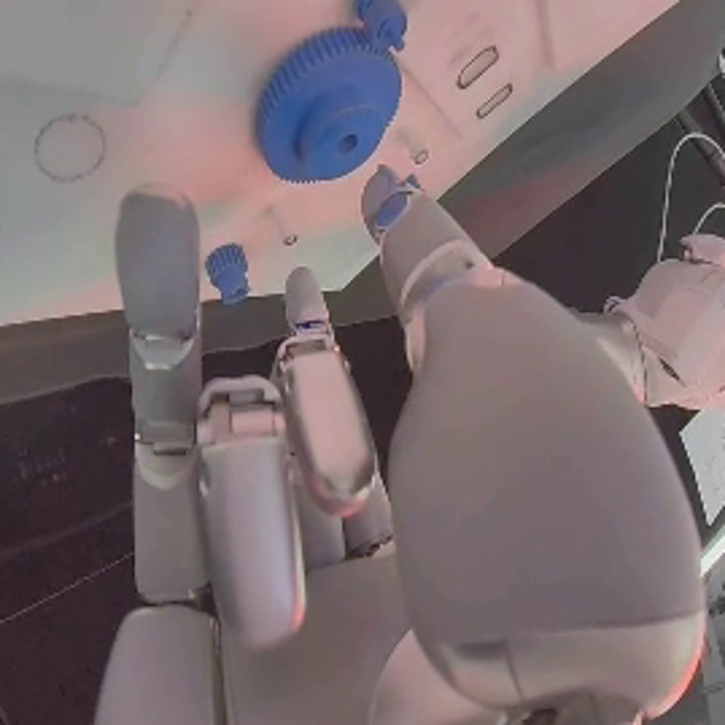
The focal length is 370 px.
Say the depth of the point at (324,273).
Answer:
11.9 inches
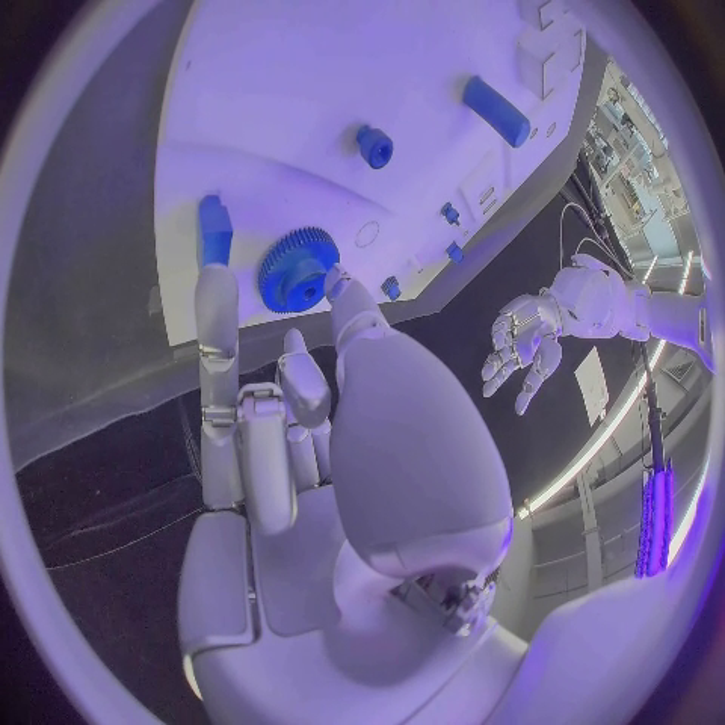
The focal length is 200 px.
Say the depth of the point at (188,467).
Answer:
19.0 inches
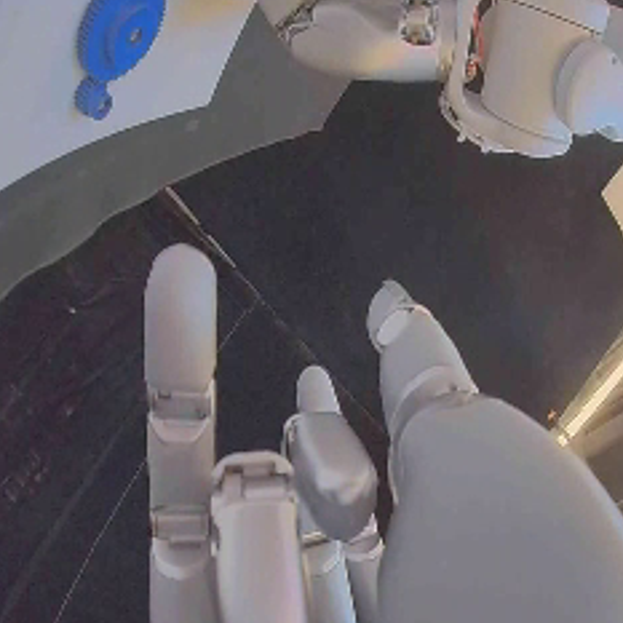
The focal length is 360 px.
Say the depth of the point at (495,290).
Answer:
40.8 inches
